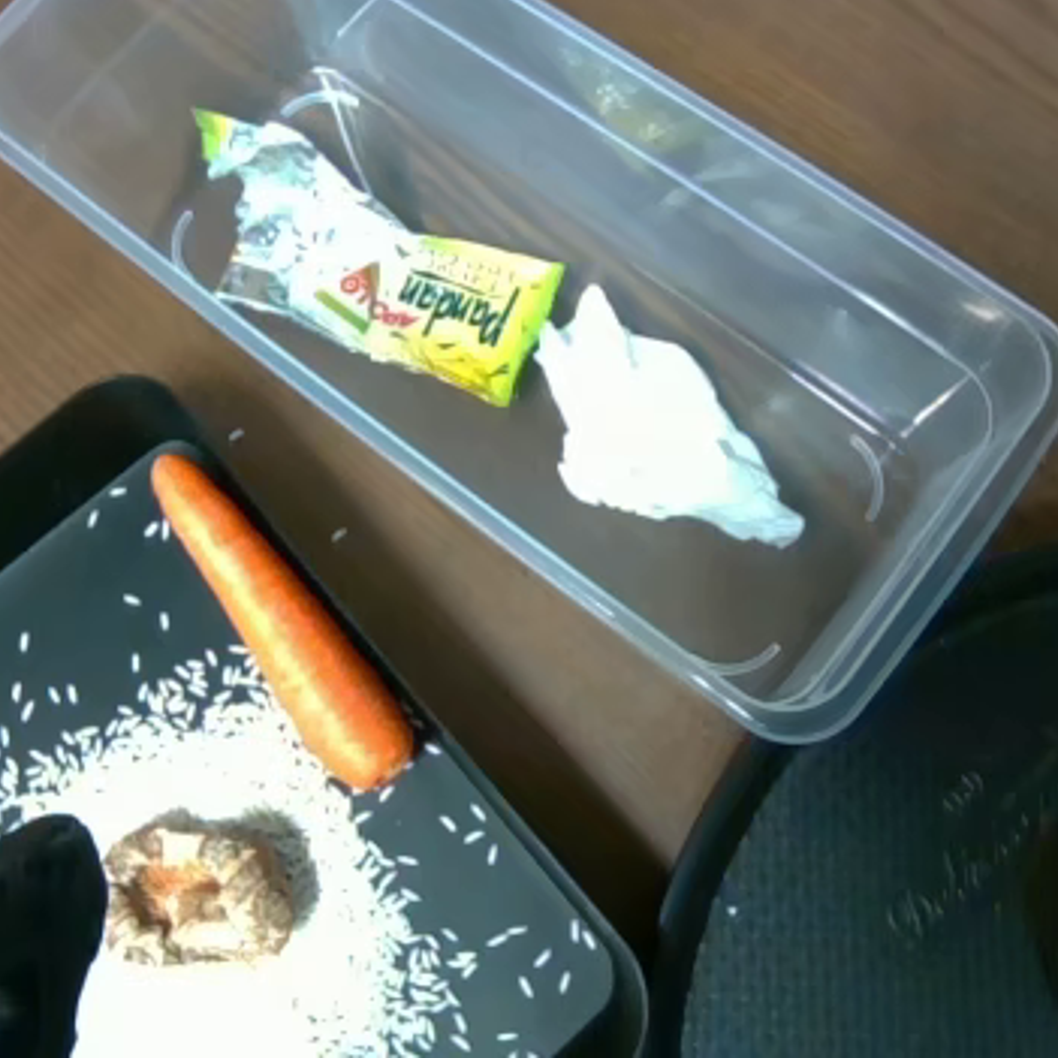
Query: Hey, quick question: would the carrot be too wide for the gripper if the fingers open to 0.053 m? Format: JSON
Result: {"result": false}
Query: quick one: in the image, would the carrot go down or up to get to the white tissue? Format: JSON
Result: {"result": "up"}
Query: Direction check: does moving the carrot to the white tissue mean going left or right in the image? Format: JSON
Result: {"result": "right"}
